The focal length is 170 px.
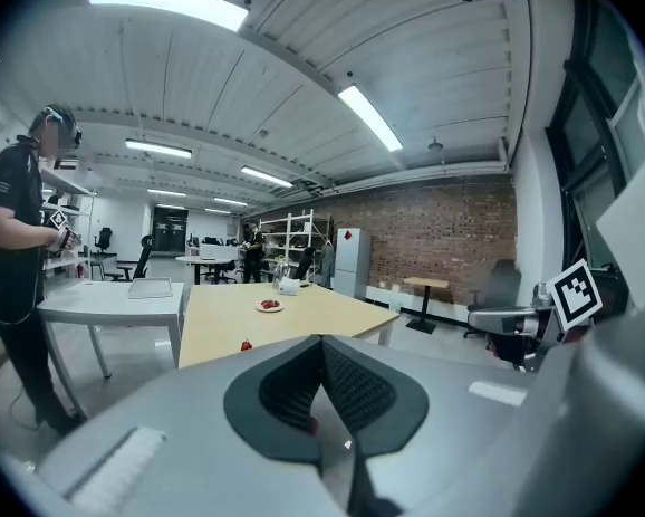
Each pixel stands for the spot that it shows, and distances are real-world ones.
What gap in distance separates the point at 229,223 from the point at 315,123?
4.602 m

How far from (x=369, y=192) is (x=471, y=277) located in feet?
8.599

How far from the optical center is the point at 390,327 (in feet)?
2.822

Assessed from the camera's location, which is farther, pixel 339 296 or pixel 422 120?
pixel 422 120

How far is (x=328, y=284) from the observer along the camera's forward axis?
3.641 m

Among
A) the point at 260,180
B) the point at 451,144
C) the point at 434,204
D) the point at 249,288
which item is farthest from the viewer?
the point at 260,180

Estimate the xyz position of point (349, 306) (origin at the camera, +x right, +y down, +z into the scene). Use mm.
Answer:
(165, 290, 989)

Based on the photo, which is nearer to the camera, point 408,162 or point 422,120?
point 422,120

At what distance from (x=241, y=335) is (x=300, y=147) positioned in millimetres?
3165

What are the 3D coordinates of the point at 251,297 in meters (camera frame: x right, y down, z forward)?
(-0.440, 0.245, 0.987)

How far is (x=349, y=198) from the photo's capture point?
155.04 inches

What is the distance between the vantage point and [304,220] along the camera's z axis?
4.395 m

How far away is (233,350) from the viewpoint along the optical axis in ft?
1.504

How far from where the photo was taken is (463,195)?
2.295 meters

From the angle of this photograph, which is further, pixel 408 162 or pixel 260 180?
pixel 260 180

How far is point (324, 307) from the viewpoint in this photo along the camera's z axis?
945 mm

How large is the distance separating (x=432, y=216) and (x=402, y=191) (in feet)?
2.592

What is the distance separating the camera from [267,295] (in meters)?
1.068

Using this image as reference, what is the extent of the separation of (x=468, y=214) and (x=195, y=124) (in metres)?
4.630

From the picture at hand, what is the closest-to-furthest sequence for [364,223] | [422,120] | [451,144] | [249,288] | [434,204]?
[249,288], [422,120], [451,144], [434,204], [364,223]

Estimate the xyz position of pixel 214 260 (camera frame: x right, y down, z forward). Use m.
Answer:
(-1.796, 0.042, 2.525)

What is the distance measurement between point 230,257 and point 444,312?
12.723 feet

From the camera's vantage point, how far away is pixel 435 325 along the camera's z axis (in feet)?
7.623
